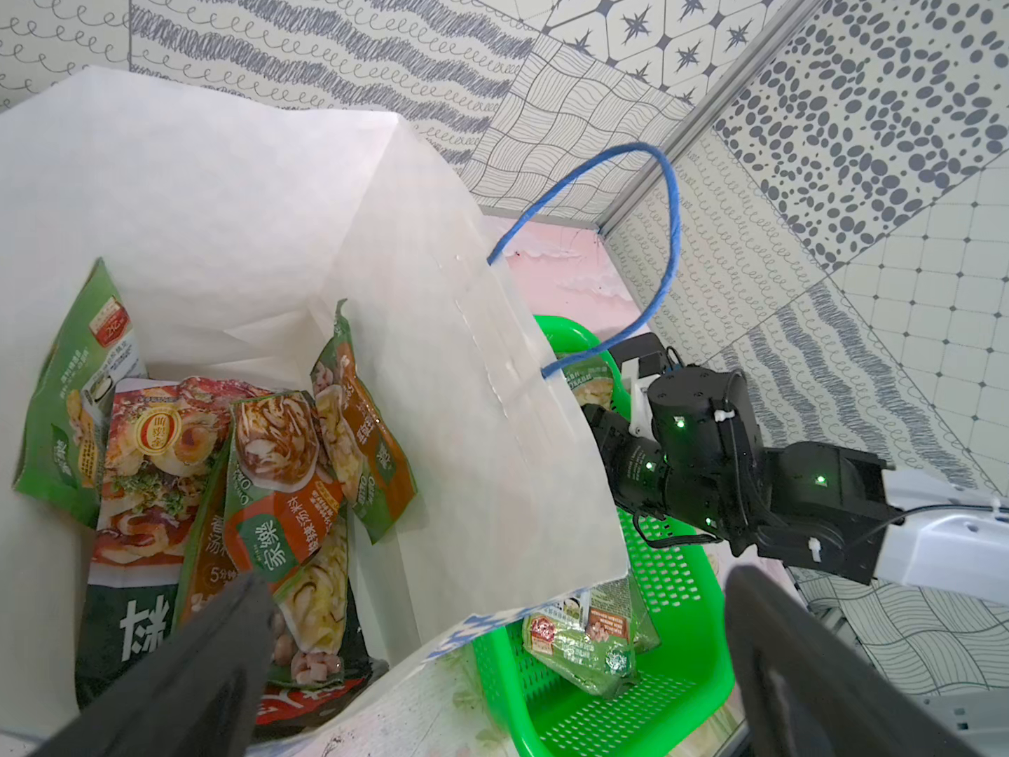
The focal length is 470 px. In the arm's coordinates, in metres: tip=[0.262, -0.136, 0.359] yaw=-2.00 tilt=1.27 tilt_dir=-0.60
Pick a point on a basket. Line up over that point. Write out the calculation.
Basket: pixel (561, 722)
Where the gripper would land: (275, 727)
Offset right in the image ≈ 0.235 m
Offset up in the image ≈ 0.016 m
Image right, in the arm's axes = (cos(yaw), sin(yaw)) = (cos(-2.00), sin(-2.00)) = (-0.416, -0.909)
Image up, in the arm's axes = (-sin(yaw), cos(yaw)) = (0.909, -0.416)
Move = offset right × image right + offset up × image up = 0.235 × (-0.416, -0.909) + 0.016 × (0.909, -0.416) = (-0.083, -0.220) m
New position = tip + move = (0.262, -0.136) + (-0.083, -0.220) = (0.179, -0.356) m
Distance to move = √((-0.083)² + (-0.220)²) = 0.235 m
Lined up already (within 0.02 m)? 0.235 ≥ 0.02, so no
